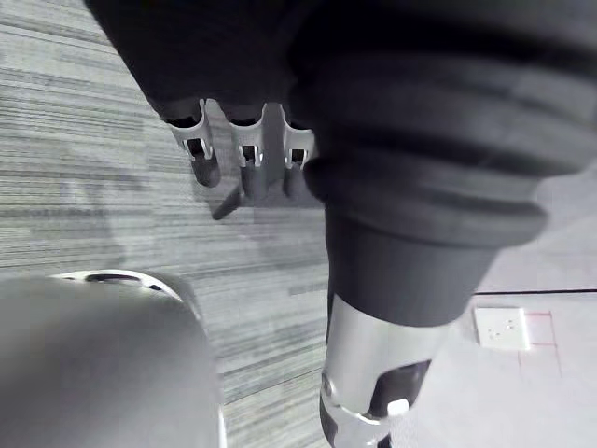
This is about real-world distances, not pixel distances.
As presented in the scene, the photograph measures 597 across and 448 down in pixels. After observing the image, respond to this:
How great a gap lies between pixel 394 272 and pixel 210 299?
0.576m

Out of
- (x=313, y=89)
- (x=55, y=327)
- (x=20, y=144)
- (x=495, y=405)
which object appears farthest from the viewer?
(x=495, y=405)

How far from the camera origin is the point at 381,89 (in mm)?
48

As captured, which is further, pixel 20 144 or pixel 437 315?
pixel 20 144

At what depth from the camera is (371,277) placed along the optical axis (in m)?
0.063

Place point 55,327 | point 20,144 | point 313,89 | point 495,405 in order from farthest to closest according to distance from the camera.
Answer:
point 495,405 → point 20,144 → point 55,327 → point 313,89

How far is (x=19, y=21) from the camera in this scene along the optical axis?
18.22 inches

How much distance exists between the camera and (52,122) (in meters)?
0.471

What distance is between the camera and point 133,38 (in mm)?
64

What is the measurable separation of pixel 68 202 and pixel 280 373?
1.773 feet

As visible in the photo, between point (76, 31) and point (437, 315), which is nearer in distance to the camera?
point (437, 315)

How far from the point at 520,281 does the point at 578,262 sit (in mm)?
96

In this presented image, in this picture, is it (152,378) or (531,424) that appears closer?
(152,378)

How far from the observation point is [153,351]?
13.3cm

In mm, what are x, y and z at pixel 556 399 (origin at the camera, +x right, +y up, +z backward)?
(446, -297, -497)

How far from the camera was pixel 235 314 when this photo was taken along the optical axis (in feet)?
1.994

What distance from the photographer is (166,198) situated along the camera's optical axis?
1.794ft

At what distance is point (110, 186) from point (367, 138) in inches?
22.74

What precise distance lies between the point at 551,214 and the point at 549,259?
0.082m

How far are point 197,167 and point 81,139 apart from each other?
476mm

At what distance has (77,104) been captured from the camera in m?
0.492

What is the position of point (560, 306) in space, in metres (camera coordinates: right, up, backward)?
(0.447, -0.129, -0.494)

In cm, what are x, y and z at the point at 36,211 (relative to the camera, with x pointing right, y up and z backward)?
(-42.8, 3.5, -44.4)
